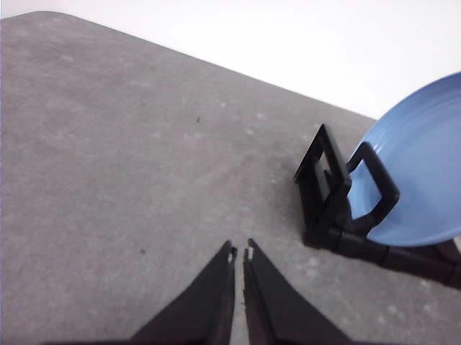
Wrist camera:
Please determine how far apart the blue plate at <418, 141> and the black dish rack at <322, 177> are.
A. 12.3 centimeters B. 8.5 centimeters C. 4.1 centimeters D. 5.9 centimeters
A.
